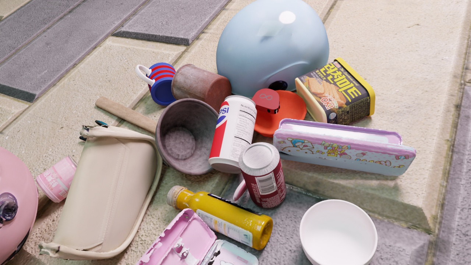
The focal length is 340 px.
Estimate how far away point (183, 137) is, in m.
0.61
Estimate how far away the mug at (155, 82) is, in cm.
79.5
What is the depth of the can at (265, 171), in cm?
54.8
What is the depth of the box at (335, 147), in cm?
55.6
